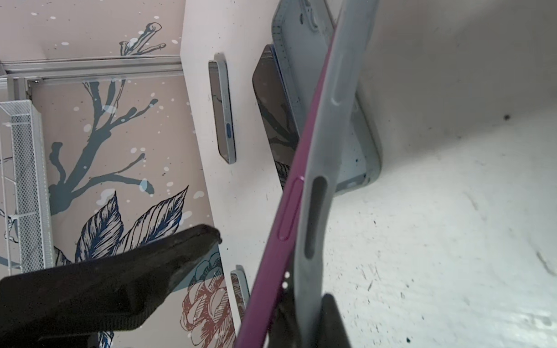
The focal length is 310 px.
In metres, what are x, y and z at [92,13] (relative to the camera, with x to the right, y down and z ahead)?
(-0.378, -0.312, 0.637)

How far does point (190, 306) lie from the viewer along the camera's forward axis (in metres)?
0.81

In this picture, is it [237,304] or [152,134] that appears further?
[152,134]

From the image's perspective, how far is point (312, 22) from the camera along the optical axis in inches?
8.43

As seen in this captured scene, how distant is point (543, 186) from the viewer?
0.10m

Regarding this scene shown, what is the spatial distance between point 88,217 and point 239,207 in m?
0.45

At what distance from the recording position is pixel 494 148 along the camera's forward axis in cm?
11.5

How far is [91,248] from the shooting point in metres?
0.77

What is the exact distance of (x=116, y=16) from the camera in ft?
2.15

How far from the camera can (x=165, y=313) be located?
31.11 inches

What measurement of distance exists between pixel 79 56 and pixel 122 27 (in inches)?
6.29

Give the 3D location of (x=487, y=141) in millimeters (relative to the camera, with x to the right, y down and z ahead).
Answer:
(86, -12, 117)

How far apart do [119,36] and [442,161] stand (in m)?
0.79

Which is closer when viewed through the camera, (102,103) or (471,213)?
(471,213)

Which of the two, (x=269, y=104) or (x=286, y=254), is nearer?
(x=286, y=254)

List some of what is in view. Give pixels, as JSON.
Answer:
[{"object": "case", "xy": [353, 45]}]

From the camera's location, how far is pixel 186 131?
34.16 inches
